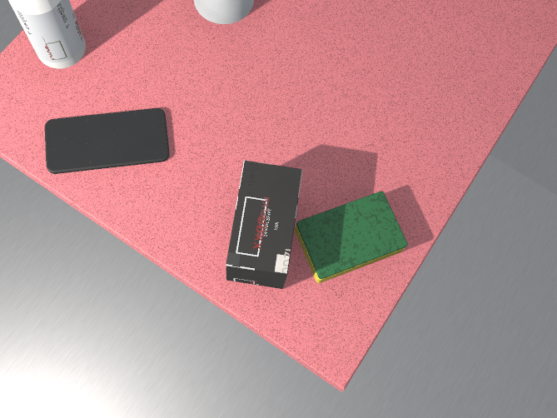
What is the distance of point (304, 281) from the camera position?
0.788 m

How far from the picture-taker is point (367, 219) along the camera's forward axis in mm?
787

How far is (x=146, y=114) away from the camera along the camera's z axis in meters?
0.837

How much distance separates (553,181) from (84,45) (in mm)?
1431

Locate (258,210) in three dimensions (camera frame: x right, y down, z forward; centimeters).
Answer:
(-2.2, 0.1, 73.1)

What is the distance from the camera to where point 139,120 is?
2.736 feet

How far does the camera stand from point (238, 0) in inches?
33.72

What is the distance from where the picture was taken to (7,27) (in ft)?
6.246

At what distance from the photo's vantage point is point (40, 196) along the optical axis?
174.6cm

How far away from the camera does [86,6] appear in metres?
0.893

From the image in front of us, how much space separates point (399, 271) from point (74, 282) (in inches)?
43.74

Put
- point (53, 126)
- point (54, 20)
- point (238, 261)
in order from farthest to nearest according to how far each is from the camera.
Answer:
1. point (53, 126)
2. point (54, 20)
3. point (238, 261)

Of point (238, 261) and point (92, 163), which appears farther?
point (92, 163)

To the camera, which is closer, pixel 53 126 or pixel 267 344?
pixel 53 126

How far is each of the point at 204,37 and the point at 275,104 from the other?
0.138m

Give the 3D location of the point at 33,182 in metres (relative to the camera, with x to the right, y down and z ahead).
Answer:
(-0.660, -0.071, 1.757)

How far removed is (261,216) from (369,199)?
0.479ft
